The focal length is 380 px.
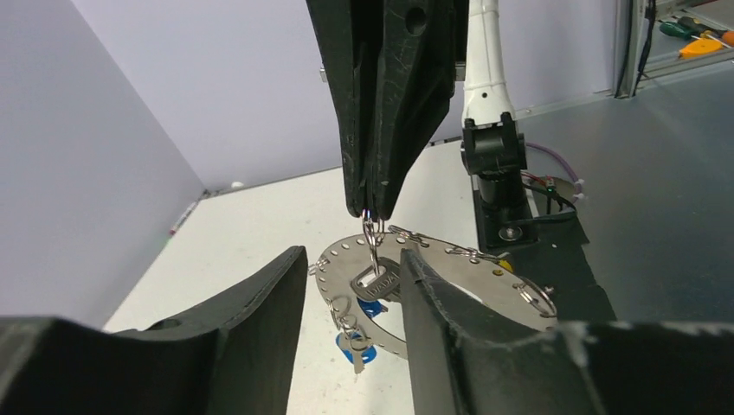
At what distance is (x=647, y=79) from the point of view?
72.5 centimetres

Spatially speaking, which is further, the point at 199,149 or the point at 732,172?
the point at 199,149

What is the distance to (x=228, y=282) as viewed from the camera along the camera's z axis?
2.250 ft

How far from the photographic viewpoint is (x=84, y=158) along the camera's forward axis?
0.768 metres

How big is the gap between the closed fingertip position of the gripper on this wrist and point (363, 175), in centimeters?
3.6

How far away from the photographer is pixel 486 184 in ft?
1.782

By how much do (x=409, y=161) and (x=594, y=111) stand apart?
69.2 centimetres

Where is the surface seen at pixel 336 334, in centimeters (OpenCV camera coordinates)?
(-3.9, 16.6, 51.0)

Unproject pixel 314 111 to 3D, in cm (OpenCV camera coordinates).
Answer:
(-11.7, -23.6, 87.4)

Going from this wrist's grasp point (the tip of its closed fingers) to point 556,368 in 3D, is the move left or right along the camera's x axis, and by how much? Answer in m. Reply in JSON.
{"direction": "right", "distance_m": 0.022}

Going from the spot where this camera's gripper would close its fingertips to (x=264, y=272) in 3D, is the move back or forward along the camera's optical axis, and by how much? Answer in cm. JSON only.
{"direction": "back", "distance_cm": 3.7}

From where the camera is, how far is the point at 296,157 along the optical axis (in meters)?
0.967

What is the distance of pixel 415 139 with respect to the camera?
0.579 feet

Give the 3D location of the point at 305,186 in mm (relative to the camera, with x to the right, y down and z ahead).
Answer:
(-136, -60, 867)

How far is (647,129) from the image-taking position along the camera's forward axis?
0.615 meters

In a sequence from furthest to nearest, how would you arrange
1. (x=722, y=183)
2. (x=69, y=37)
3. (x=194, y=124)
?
1. (x=194, y=124)
2. (x=69, y=37)
3. (x=722, y=183)

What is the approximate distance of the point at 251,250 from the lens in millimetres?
742

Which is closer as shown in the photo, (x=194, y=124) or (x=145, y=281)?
(x=145, y=281)

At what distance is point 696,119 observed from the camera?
0.592m

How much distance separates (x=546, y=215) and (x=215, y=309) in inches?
21.28

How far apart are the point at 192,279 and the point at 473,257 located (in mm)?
697

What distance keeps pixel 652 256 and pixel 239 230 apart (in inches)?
28.47

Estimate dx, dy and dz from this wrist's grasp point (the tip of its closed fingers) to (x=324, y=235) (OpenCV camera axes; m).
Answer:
(-0.070, 0.026, 0.545)

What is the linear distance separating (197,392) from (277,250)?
668 millimetres

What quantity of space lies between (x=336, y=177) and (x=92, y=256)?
0.528 m

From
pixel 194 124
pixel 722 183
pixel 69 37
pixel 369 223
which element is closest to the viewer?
pixel 369 223

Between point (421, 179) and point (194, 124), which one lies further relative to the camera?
point (194, 124)
